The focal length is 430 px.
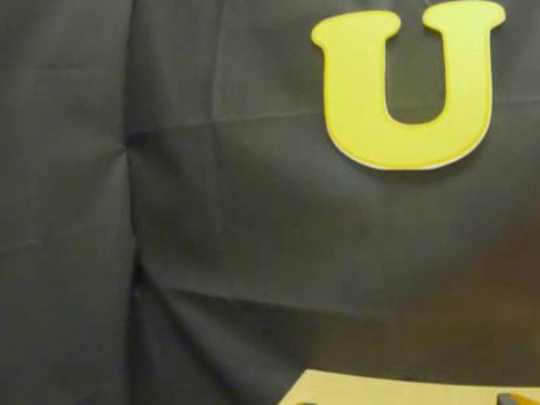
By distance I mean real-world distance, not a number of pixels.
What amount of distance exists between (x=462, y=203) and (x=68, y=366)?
93.7 centimetres

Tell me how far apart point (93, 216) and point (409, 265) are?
732mm

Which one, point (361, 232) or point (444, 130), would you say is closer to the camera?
point (444, 130)

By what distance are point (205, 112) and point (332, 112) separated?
31.4cm

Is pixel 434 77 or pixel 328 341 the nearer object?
pixel 434 77

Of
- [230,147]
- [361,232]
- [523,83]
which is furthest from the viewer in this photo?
[230,147]

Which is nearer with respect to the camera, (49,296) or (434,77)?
(434,77)

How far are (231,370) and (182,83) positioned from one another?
79.6 centimetres

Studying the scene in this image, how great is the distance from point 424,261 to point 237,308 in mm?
451

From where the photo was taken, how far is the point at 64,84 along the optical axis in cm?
89.1

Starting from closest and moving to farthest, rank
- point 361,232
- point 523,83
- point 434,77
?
point 523,83 → point 434,77 → point 361,232

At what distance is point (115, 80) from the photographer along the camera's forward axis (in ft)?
3.376

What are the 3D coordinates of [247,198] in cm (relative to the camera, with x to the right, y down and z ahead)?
(-5.0, -1.0, 90.0)

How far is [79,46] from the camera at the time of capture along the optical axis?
0.914 metres

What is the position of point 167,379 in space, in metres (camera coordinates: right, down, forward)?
(-0.325, 0.544, 1.072)

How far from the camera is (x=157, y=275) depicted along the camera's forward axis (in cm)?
106.1

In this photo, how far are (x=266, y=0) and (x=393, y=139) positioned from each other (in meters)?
0.484

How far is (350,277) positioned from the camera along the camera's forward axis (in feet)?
2.616

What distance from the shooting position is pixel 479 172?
0.658 metres

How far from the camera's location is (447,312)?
707 millimetres

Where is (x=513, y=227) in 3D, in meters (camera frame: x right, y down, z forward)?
(0.416, 0.048, 0.633)

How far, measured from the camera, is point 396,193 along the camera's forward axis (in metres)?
0.738

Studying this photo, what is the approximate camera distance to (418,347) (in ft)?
2.438
